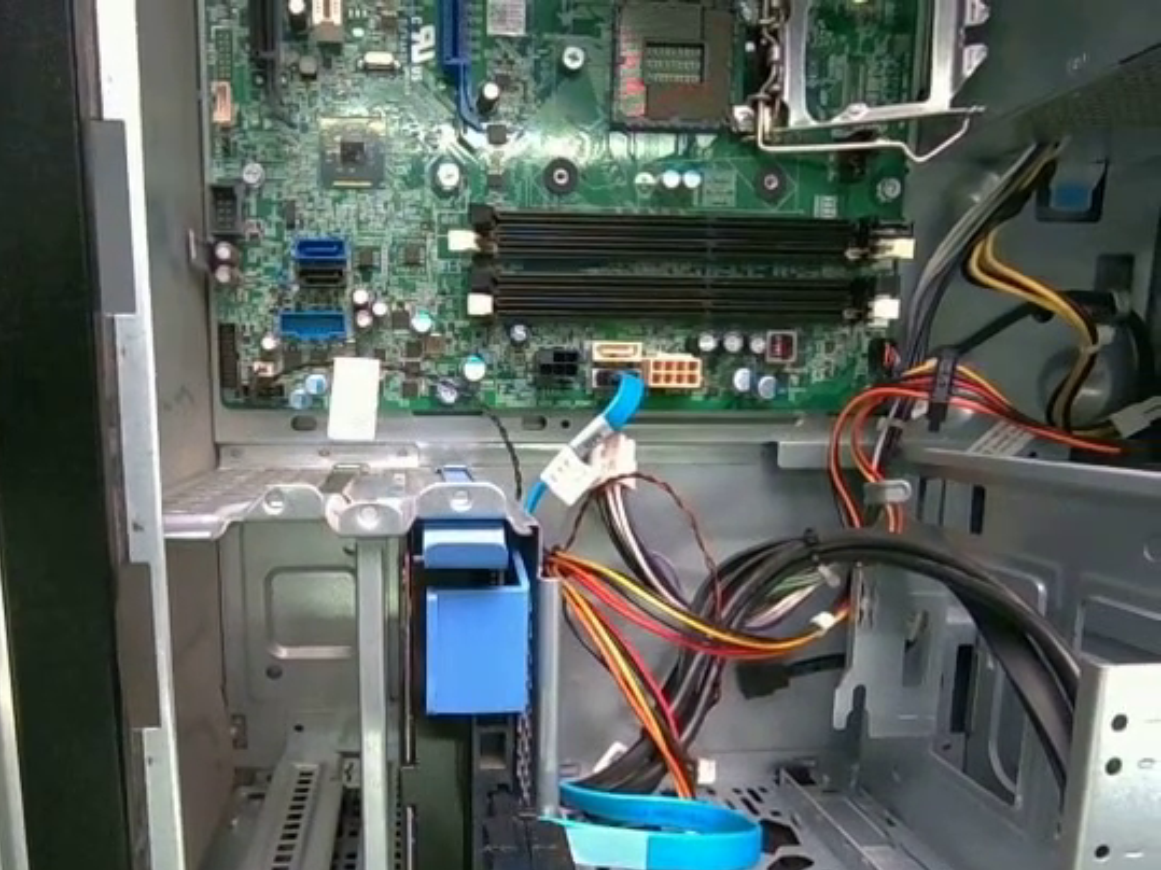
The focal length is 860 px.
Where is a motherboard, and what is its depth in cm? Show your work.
Pixel: (518, 203)
Edges: (210, 206), (899, 206)
Apparent size = 899 - 210 = 689 px
Actual size: about 24.1 cm
Depth = focal length * actual size / apparent size = 860 * 24.1 / 689 = 30.1 cm
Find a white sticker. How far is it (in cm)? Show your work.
Pixel: (354, 397)
Edges: (354, 358), (354, 440)
Apparent size = 440 - 358 = 82 px
Actual size: about 2.4 cm
Depth = focal length * actual size / apparent size = 860 * 2.4 / 82 = 25.2 cm
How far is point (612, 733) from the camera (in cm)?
34.1
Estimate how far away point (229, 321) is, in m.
0.292
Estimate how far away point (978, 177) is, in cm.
31.1
